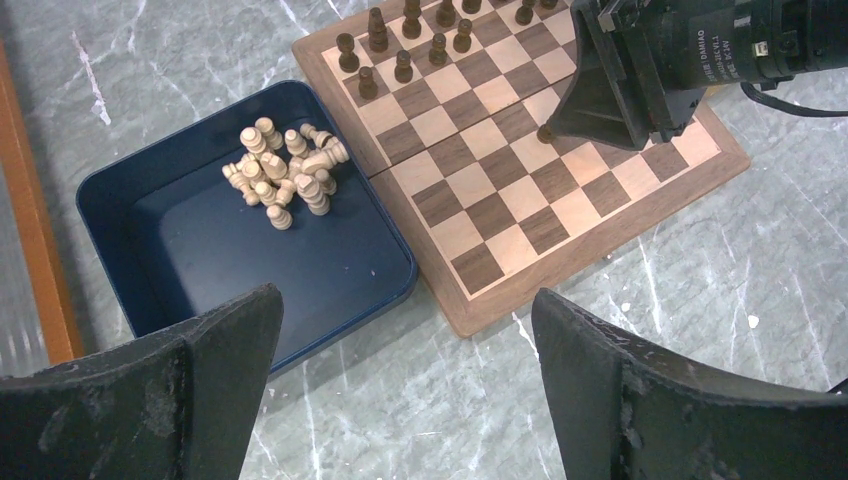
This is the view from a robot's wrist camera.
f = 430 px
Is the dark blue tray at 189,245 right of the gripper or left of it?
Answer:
In the photo, the dark blue tray is found to the left of the gripper.
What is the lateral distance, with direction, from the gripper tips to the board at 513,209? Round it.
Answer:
In the left-right direction, the board at 513,209 is displaced from the claw by 8cm right.
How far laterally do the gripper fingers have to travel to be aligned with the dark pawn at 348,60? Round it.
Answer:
To be in line with the dark pawn at 348,60, the fingertips should slide 6cm left.
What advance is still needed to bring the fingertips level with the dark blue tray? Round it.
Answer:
Projected onto the approach axis, the distance from the fingertips to the dark blue tray comes to 14cm.
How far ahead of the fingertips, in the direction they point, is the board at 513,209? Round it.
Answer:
The forward distance from the fingertips along the gripper's axis to the board at 513,209 is 15cm.
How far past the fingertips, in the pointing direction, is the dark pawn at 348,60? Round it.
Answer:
Looking down the gripper's axis, the fingertips are behind the dark pawn at 348,60 by 26cm.
